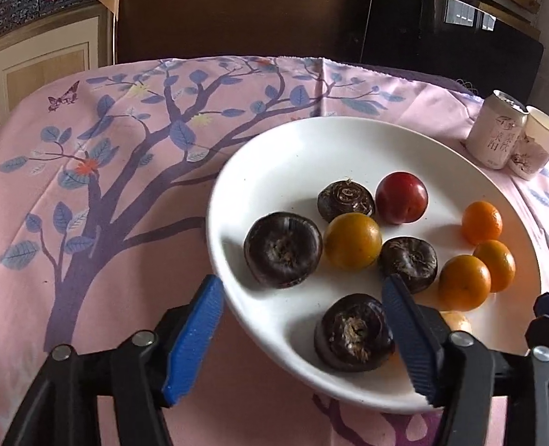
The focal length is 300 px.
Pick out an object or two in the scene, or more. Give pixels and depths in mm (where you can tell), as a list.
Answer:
- white plate (258, 158): 228 mm
- dark water chestnut (353, 338)

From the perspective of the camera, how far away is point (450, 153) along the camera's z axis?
9.97 inches

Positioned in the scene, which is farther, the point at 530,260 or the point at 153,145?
the point at 153,145

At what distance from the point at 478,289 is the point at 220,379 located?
6.26 inches

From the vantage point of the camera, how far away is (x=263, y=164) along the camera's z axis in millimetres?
231

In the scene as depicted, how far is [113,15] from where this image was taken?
69.1cm

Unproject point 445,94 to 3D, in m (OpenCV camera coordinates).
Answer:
(0.300, -0.226, 0.429)

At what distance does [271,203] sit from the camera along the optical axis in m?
0.221

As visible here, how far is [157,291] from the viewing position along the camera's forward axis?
0.578 feet

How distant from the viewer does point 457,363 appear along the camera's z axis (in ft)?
0.200

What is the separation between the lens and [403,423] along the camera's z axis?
130 millimetres

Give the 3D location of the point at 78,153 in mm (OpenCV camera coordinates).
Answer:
(-206, -67, 257)

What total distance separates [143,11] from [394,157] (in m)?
0.978

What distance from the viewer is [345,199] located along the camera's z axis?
0.662 ft

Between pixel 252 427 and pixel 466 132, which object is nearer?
pixel 252 427

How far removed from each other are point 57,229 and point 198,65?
321mm

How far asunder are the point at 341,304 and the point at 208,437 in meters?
0.103

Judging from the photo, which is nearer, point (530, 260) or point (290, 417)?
point (290, 417)
